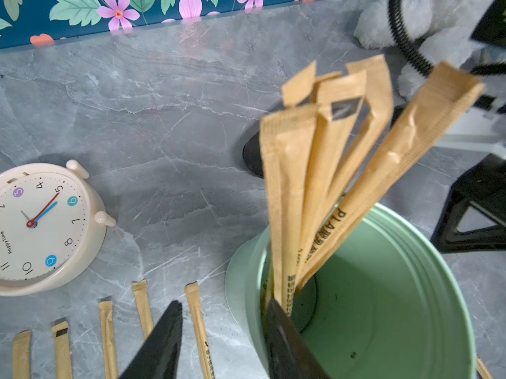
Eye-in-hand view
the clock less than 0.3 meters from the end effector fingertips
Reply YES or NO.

YES

